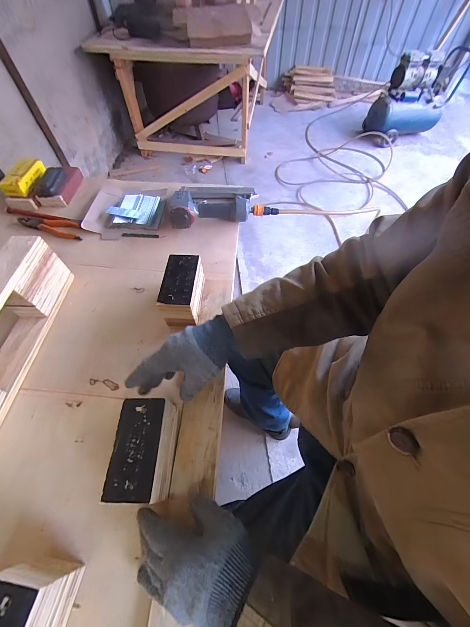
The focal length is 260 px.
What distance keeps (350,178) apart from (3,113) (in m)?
1.74

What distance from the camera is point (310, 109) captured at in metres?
2.01

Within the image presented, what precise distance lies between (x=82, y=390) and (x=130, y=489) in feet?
0.73

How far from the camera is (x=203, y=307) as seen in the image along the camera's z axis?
0.53 metres

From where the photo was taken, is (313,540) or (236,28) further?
(236,28)

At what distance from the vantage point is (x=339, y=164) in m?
1.67

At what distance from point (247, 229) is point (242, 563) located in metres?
1.41

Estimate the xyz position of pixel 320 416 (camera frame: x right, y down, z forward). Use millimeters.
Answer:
(132, 157, 402)

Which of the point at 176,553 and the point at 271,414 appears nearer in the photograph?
the point at 176,553

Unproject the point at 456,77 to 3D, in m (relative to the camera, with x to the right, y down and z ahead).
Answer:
(1.526, -1.624, 1.802)

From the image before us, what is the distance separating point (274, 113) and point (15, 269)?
86.35 inches

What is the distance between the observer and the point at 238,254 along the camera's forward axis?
1.41 meters

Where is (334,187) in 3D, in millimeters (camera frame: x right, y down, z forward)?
(620, -787, 1641)

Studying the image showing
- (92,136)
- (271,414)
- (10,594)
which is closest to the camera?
(10,594)

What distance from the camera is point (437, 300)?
217 millimetres

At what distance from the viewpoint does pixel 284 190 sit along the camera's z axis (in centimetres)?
165.0

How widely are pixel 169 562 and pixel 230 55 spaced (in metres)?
1.75

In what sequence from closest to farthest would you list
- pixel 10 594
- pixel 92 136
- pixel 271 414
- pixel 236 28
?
pixel 10 594, pixel 271 414, pixel 236 28, pixel 92 136

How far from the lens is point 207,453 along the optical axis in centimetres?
38.5

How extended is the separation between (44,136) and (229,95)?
3.428 feet

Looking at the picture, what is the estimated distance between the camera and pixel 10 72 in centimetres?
102.1

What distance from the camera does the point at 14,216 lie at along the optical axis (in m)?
0.68

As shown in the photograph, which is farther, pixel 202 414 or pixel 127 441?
pixel 202 414
